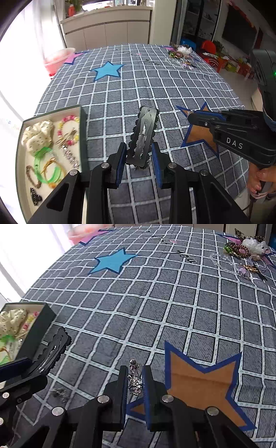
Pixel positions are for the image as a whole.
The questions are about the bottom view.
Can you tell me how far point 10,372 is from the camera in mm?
116

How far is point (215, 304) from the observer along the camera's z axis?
20.9 centimetres

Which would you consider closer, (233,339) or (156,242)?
(233,339)

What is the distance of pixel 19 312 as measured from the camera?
0.26m

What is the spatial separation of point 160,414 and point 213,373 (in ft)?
0.38

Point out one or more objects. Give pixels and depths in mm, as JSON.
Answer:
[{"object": "blue star", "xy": [115, 261], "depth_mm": 321}, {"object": "grey checked cloth", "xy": [186, 318], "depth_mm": 204}, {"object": "orange star", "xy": [205, 386], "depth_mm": 151}]

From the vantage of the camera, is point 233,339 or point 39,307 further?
point 39,307

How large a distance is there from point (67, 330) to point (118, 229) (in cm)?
49.6

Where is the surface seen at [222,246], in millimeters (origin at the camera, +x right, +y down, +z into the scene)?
(236, -247, 308)

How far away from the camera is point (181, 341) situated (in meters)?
0.19

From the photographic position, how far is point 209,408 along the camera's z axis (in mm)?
70

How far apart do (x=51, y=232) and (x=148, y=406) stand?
1058mm

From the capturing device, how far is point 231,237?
0.34 m

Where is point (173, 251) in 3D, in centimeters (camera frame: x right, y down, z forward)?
(8.6, -20.1, 30.9)

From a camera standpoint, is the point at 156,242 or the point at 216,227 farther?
the point at 216,227

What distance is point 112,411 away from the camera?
0.241 feet

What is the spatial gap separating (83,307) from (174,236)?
33.8cm

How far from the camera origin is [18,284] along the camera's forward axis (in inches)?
23.09
